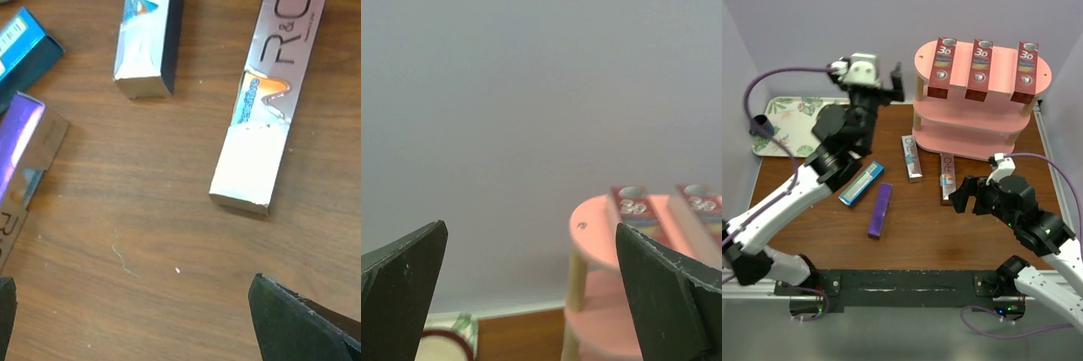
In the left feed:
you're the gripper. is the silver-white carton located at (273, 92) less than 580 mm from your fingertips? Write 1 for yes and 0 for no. 1
